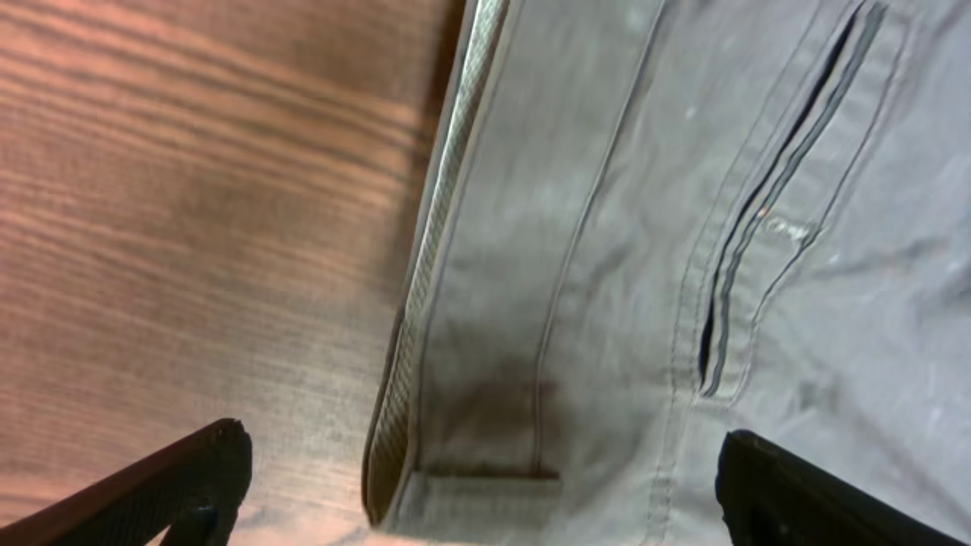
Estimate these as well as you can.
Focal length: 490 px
the grey garment at (689, 279) fingertip range (centimetres) = 12.1
